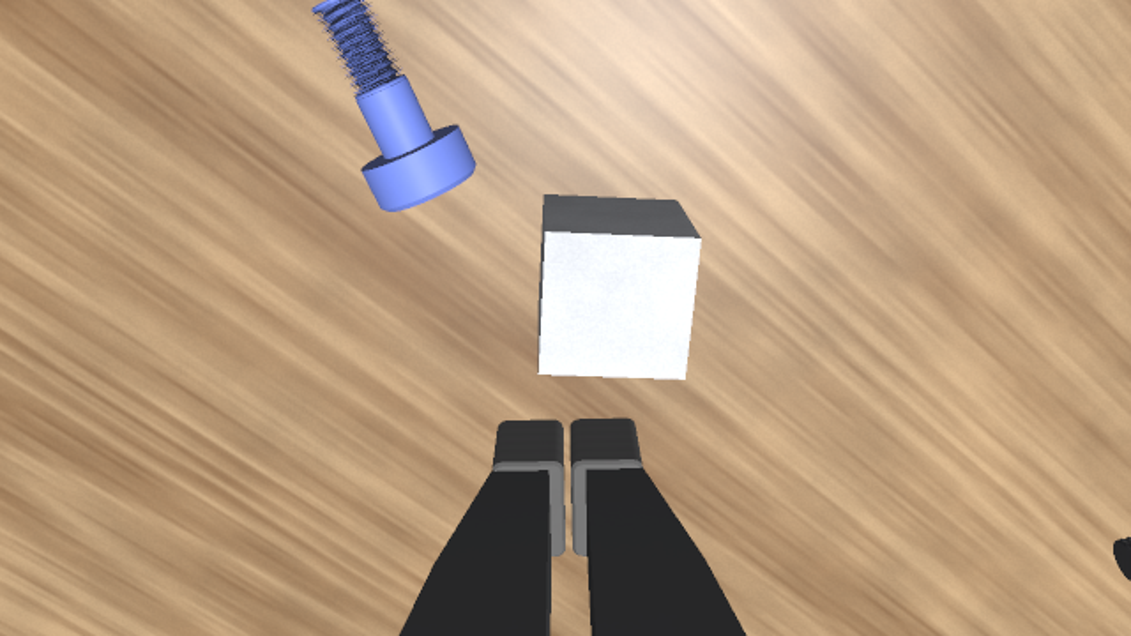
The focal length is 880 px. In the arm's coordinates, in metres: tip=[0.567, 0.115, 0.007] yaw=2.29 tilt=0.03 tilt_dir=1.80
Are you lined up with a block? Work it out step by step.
Block: at (615, 287)
Going straight down, the gripper lands at: (554, 285)
Error right in the image: about 0.016 m
Error up in the image: about -0.001 m
Image right, in the arm's axes = (cos(yaw), sin(yaw)) = (cos(2.29), sin(2.29)) = (-0.659, 0.752)
Image up, in the arm's axes = (-sin(yaw), cos(yaw)) = (-0.752, -0.659)
Move = error right * image right + error up * image up = 0.016 * (-0.659, 0.752) + (-0.001) * (-0.752, -0.659) = (-0.010, 0.013) m
Target = tip + move = (0.567, 0.115) + (-0.010, 0.013) = (0.557, 0.128) m
Distance to move = sqrt((-0.010)^2 + 0.013^2) = 0.016 m
Lined up (within 0.02 m)? 0.016 < 0.02, so yes
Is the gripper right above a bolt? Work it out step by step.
Bolt: at (394, 117)
Going straight down, the gripper lands at: (554, 285)
Error right in the image: about -0.042 m
Error up in the image: about 0.043 m
Image right, in the arm's axes = (cos(yaw), sin(yaw)) = (cos(2.29), sin(2.29)) = (-0.659, 0.752)
Image up, in the arm's axes = (-sin(yaw), cos(yaw)) = (-0.752, -0.659)
Move = error right * image right + error up * image up = -0.042 * (-0.659, 0.752) + 0.043 * (-0.752, -0.659) = (-0.005, -0.060) m
Target = tip + move = (0.567, 0.115) + (-0.005, -0.060) = (0.562, 0.055) m
Distance to move = sqrt((-0.005)^2 + (-0.060)^2) = 0.060 m
Lined up (within 0.02 m)? 0.060 >= 0.02, so no
